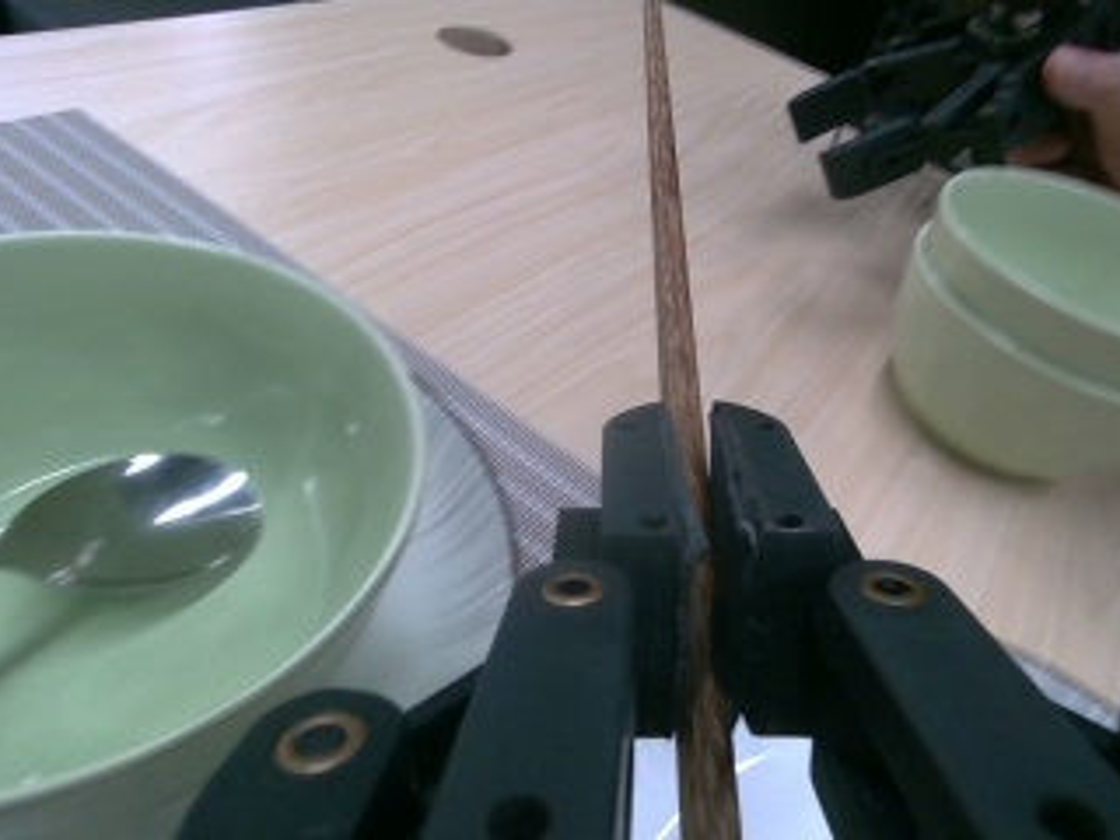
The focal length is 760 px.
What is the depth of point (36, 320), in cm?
16.8
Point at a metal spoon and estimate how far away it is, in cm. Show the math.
Location: (145, 523)
Endpoints: (68, 481), (68, 586)
Span in the image = 586 - 481 = 105 px
True span: about 2.4 cm
Distance = focal length * true span / span in the image = 760 * 2.4 / 105 = 17.4 cm
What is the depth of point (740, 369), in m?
0.311
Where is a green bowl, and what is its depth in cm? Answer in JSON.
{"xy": [82, 348], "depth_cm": 17.6}
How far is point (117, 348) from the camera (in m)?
0.179
